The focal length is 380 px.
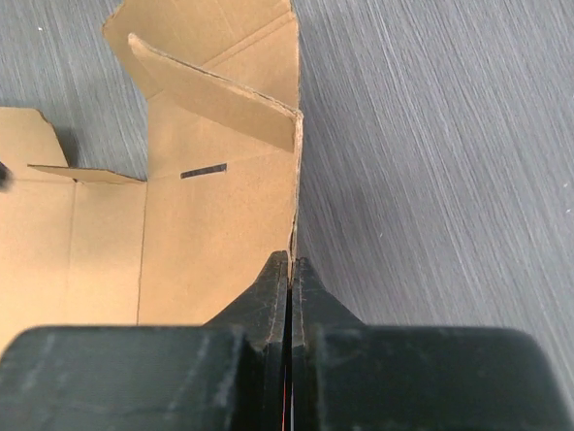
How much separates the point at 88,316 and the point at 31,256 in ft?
0.215

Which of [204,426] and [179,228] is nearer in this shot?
[204,426]

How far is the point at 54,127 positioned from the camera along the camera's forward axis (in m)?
0.315

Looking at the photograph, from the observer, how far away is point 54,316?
0.302m

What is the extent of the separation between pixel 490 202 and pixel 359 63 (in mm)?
155

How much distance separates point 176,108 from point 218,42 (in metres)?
0.092

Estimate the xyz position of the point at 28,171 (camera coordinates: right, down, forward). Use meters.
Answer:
(-0.202, -0.034, 0.300)

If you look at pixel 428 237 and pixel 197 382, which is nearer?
pixel 197 382

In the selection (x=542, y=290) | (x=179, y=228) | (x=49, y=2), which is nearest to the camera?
(x=179, y=228)

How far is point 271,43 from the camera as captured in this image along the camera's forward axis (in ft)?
0.606

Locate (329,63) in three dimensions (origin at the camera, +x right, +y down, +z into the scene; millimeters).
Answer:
(35, -125, 312)

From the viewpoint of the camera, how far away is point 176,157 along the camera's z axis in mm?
284

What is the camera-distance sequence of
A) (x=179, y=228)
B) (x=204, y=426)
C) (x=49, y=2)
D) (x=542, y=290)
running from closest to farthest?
(x=204, y=426), (x=179, y=228), (x=542, y=290), (x=49, y=2)

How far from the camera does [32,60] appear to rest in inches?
12.57

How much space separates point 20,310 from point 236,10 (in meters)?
0.279

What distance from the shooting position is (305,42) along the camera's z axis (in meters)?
0.314

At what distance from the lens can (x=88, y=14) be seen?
321 mm

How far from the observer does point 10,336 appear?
0.990 feet

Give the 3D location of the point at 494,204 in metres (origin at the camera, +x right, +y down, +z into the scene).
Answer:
(0.167, -0.009, 0.299)

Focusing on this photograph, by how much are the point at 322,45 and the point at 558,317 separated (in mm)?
290

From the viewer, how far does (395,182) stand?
303mm

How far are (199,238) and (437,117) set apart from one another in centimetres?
21.1

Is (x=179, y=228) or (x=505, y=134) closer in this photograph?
(x=179, y=228)
